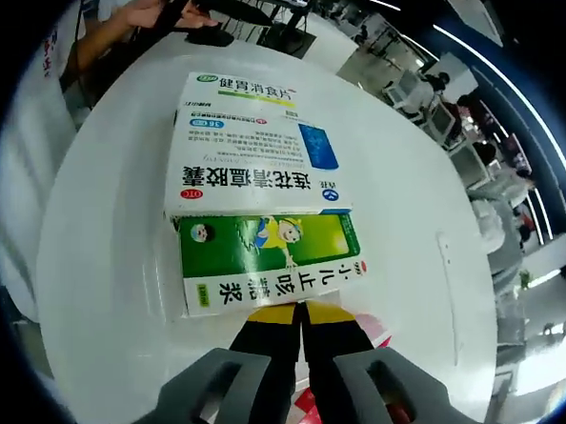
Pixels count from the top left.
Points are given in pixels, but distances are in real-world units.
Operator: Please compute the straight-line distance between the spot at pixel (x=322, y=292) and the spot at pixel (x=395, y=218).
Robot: 22.2 cm
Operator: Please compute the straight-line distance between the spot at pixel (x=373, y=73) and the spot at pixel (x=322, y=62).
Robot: 300.5 cm
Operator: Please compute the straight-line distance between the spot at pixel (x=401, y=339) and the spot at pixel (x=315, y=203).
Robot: 21.5 cm
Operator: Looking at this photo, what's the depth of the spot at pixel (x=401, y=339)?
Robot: 18.3 cm
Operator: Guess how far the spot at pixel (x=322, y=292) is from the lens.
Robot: 11.1 cm
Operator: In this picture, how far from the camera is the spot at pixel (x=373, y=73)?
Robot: 340.3 cm
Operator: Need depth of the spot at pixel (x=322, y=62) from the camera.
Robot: 151.3 cm
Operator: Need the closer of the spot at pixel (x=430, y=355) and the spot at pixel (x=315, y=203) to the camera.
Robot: the spot at pixel (x=315, y=203)
